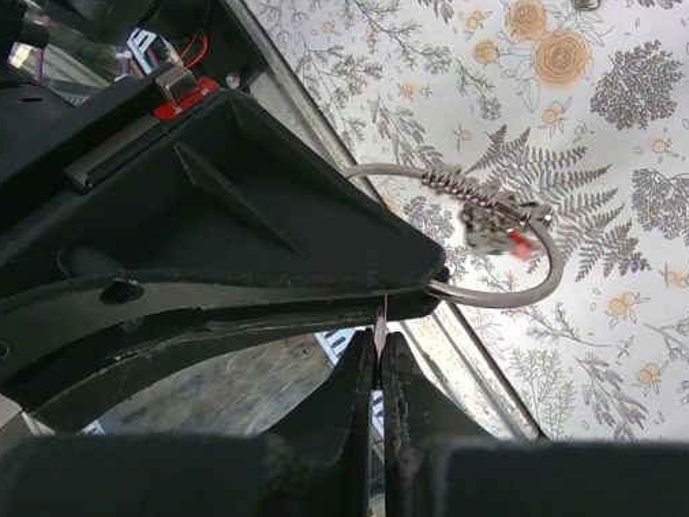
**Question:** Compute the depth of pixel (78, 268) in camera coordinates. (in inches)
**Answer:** 5.3 inches

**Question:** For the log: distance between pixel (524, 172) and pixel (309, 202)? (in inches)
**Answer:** 12.1 inches

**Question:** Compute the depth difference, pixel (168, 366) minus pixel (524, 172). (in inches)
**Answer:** -9.9 inches

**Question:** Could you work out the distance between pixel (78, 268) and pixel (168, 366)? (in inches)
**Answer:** 1.7 inches

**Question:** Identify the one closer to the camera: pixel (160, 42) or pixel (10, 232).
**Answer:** pixel (10, 232)

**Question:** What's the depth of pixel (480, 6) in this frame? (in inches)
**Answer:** 16.3 inches

